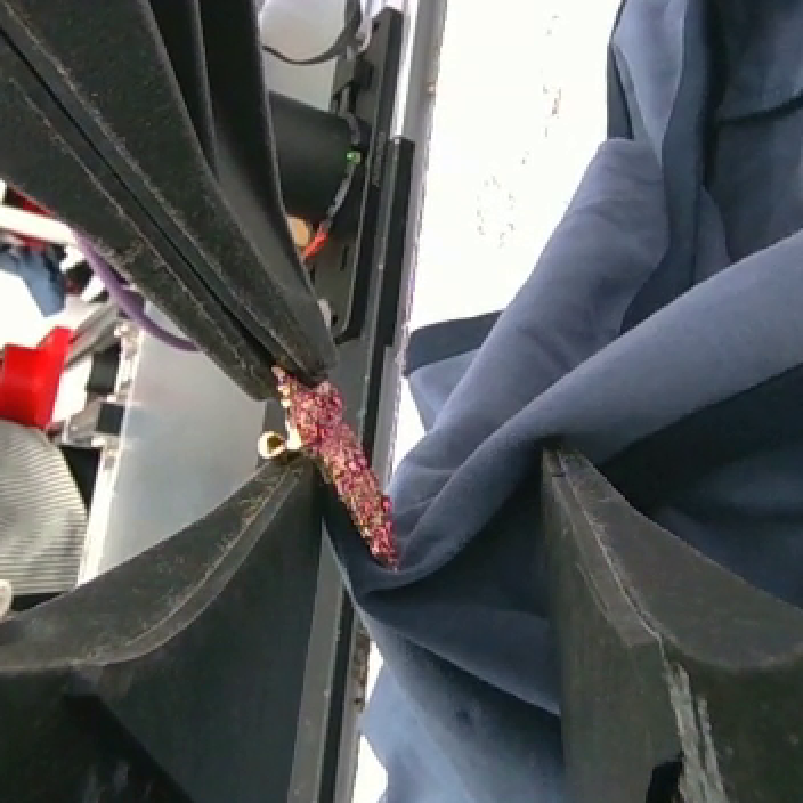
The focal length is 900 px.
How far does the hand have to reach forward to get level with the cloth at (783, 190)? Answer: About 10.8 centimeters.
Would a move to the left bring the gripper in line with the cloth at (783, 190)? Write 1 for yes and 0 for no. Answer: 0
